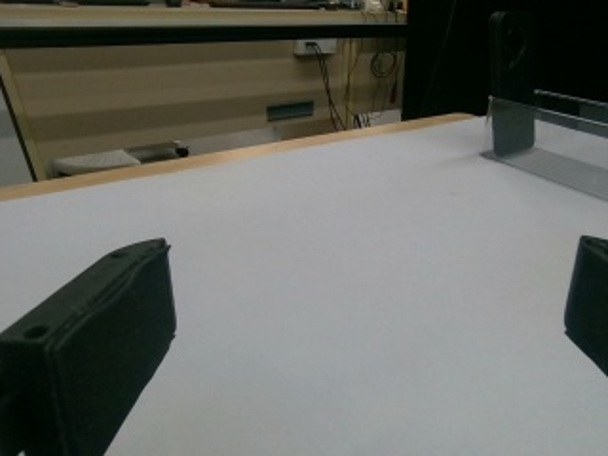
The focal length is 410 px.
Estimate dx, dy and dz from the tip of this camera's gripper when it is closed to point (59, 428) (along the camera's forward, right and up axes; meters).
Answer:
(-0.055, -0.049, -0.020)

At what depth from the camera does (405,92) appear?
161.5 centimetres

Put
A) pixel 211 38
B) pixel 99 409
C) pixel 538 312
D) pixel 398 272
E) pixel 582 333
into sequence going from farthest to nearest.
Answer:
1. pixel 211 38
2. pixel 398 272
3. pixel 538 312
4. pixel 582 333
5. pixel 99 409

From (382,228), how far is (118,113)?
1284mm

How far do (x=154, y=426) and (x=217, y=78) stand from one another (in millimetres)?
1456

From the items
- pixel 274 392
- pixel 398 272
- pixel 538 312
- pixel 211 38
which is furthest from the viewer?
pixel 211 38

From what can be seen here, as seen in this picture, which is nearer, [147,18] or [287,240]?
[287,240]

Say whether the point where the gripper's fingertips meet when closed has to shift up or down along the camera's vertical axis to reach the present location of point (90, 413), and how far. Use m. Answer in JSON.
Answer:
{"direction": "down", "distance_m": 0.021}

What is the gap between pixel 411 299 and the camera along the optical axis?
266 mm

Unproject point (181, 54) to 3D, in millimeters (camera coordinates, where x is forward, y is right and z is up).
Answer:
(1388, -405, 577)

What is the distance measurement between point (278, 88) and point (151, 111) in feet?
1.58

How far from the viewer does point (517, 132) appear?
18.06 inches

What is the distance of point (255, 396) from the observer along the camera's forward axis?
7.96 inches

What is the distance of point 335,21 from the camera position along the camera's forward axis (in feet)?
5.17

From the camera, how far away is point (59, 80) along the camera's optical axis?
1.26 m

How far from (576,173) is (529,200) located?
0.07 m

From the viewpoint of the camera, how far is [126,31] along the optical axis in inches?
39.44

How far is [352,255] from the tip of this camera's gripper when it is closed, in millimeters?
201

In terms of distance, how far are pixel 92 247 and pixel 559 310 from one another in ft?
1.09

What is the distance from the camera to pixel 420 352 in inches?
8.88

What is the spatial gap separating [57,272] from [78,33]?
2.891ft

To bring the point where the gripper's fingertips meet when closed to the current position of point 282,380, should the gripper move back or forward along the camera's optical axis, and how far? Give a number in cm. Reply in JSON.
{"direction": "forward", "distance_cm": 9.7}

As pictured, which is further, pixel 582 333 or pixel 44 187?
pixel 44 187

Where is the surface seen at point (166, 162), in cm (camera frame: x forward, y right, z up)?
(53.2, -17.4, 8.3)

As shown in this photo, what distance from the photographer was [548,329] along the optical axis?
0.24 metres

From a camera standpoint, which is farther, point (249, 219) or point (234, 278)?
point (249, 219)

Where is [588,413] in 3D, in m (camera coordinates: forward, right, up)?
(0.189, 0.136, -0.089)
